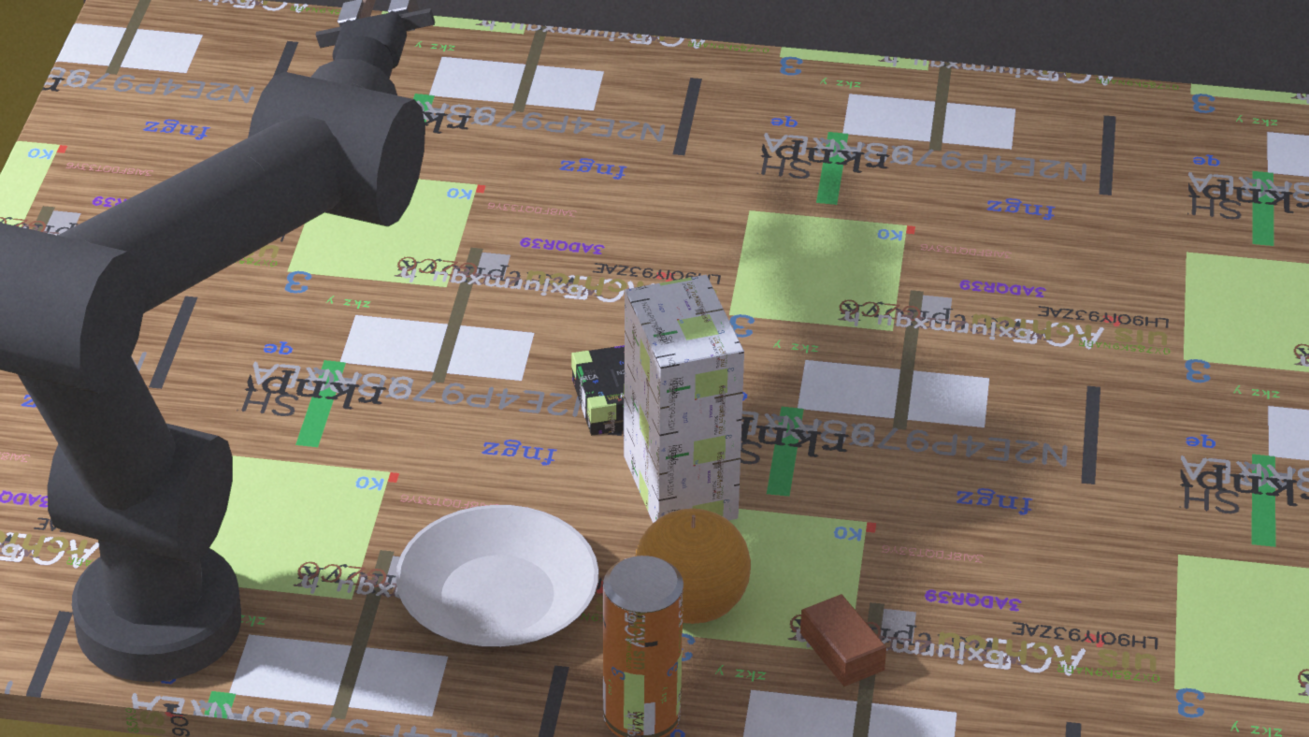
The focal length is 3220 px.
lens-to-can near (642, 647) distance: 2.13 m
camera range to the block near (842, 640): 2.24 m
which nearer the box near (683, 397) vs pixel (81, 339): pixel (81, 339)
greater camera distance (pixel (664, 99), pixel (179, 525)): pixel (664, 99)
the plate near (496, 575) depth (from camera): 2.31 m
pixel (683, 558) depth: 2.24 m
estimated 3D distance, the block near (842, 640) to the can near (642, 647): 0.17 m
